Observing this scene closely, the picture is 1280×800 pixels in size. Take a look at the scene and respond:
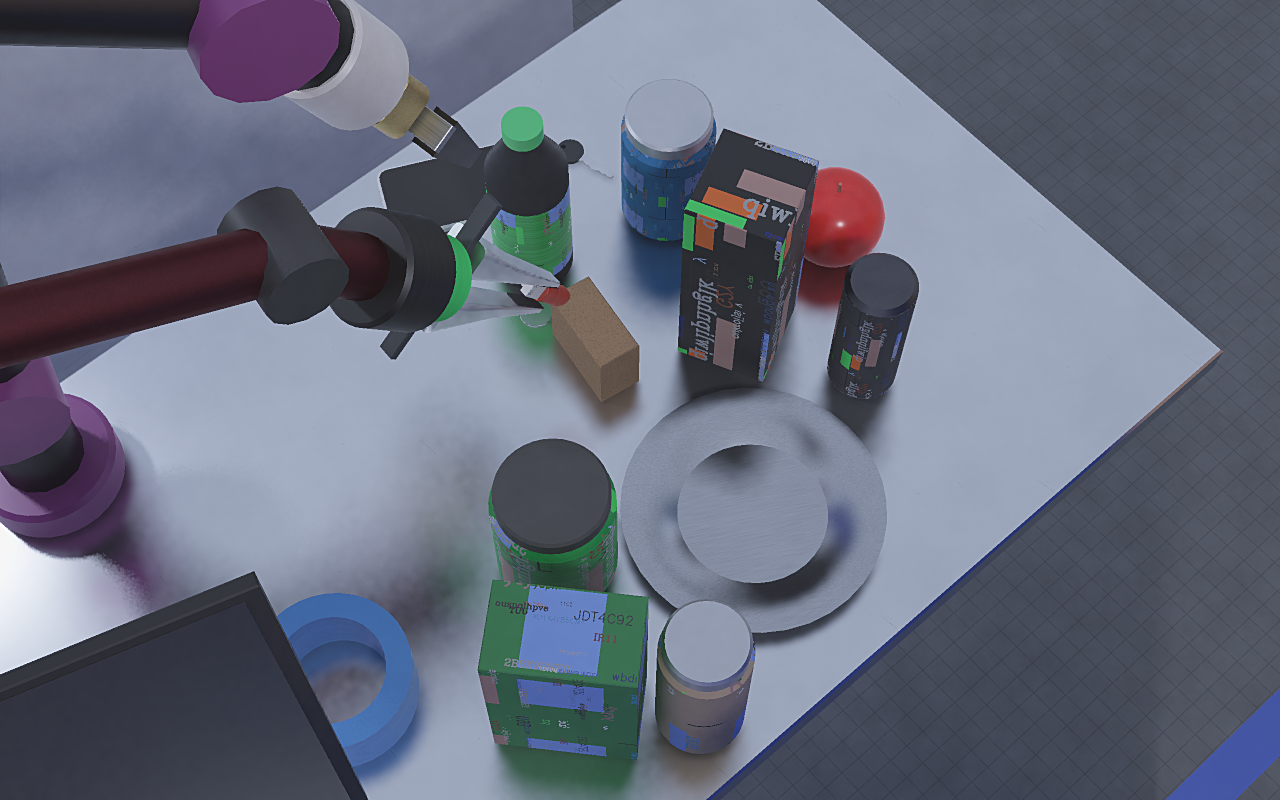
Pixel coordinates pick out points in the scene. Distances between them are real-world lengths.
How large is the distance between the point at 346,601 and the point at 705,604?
26.8 centimetres

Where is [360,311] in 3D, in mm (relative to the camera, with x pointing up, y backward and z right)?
(54, -1102, -171)

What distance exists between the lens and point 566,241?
139.1 centimetres

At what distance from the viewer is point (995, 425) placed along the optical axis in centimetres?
137.2

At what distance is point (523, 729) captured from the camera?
3.996 feet

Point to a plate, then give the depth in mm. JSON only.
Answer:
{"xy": [754, 507], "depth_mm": 1335}

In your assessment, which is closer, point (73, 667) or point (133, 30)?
point (73, 667)

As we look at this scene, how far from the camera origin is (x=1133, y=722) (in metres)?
2.189

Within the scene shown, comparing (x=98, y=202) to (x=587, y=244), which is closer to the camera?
(x=587, y=244)

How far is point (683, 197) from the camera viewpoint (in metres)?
1.386

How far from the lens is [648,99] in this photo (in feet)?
4.439

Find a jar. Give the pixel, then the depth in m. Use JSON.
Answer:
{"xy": [554, 517], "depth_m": 1.204}

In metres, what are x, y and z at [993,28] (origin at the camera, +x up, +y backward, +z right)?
(0.549, -2.669, 0.523)

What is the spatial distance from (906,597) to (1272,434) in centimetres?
123.9

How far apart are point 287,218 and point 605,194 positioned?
18.75 inches

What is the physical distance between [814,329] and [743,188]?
0.691ft

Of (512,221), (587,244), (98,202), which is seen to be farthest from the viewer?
(98,202)

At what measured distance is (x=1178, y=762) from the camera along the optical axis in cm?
216.6

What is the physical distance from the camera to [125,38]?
948 mm
